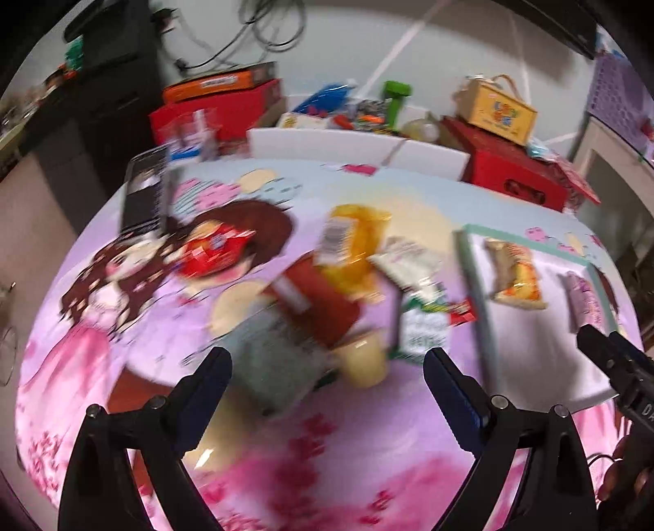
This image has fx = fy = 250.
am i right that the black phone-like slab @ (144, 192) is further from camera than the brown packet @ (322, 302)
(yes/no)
Yes
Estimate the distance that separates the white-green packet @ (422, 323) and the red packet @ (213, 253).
18.5 centimeters
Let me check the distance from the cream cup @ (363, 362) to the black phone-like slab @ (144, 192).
34.5 centimeters
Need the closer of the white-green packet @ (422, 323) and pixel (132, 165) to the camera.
The white-green packet @ (422, 323)
